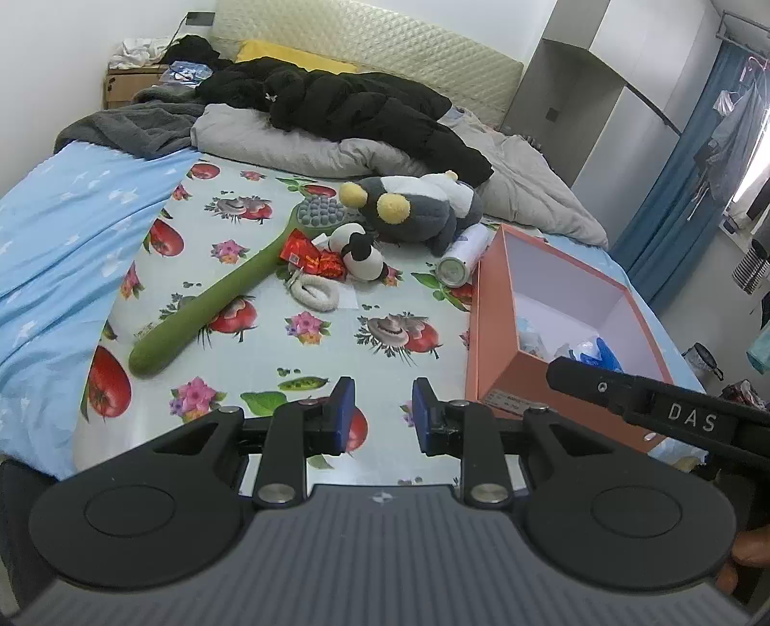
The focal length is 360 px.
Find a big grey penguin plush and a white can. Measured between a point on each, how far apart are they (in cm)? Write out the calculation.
Big grey penguin plush: at (419, 207), depth ≈ 58.3 cm
White can: at (462, 258), depth ≈ 59.6 cm
Difference across the image ≈ 11.1 cm
Depth difference = 59.6 - 58.3 = 1.3 cm
Distance = √(difference across the image² + depth difference²) = √(11.1² + 1.3²) = 11.2 cm
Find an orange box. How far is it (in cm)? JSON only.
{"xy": [501, 347], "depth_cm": 39.0}
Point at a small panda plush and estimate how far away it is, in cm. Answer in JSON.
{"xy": [361, 253], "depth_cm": 50.3}
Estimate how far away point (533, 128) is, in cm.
206.7
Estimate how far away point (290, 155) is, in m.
0.739
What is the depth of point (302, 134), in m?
0.795
